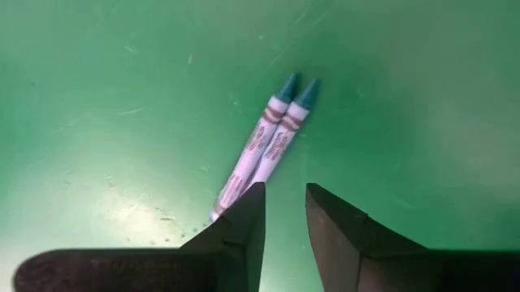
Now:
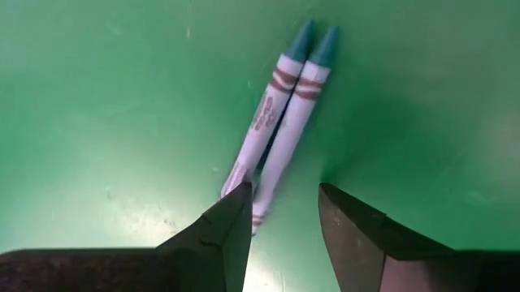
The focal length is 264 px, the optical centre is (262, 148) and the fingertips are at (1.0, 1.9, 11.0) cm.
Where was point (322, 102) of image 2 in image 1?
[301, 132]
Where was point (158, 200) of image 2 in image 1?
[153, 191]
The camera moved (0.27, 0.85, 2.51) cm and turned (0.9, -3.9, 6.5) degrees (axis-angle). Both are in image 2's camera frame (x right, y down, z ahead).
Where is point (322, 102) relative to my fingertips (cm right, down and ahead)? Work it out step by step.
In image 1: (301, 132)
Lens distortion: small
Corrected for the turn = (301, 132) rotated by (-0.9, 3.9, -6.5) degrees = (318, 131)
Shift in y = 131 - 102 = 29 px
Pixels from centre = 131 - 148 = -17 px
Depth = (focal length * move down - pixels from centre * move ahead) / shift = (264 * 0.85 - (-17) * 2.51) / 29 = (224.4 - (-42.67)) / 29 = 267.07 / 29 = 9.2 cm
Right of the camera = (x - centre x) * depth / focal length = (322 - 262) * 9.2 / 264 = 2.1 cm
Down from the camera = (y - centre y) * depth / focal length = (102 - 148) * 9.2 / 264 = -1.6 cm
Offset = (right, down, depth) - fingertips = (2.1, -1.6, 9.2) - (1.0, 1.9, 11.0) = (1.1, -3.5, -1.8) cm
If I closed now, would that point be between the fingertips? no
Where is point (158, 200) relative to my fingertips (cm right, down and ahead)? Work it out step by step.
In image 1: (153, 191)
Lens distortion: small
Corrected for the turn = (153, 191) rotated by (-0.9, 3.9, -6.5) degrees = (179, 205)
Shift in x = 179 - 158 = 21 px
Pixels from centre = 179 - 262 = -83 px
Depth = (focal length * move right - pixels from centre * move ahead) / shift = (264 * 0.27 - (-83) * 2.51) / 21 = (71.28 - (-208.33)) / 21 = 279.61 / 21 = 13.3 cm
Right of the camera = (x - centre x) * depth / focal length = (158 - 262) * 13.3 / 264 = -5.2 cm
Down from the camera = (y - centre y) * depth / focal length = (200 - 148) * 13.3 / 264 = 2.6 cm
Offset = (right, down, depth) - fingertips = (-5.2, 2.6, 13.3) - (1.0, 1.9, 11.0) = (-6.2, 0.7, 2.3) cm
If I closed now, would that point be between the fingertips? no
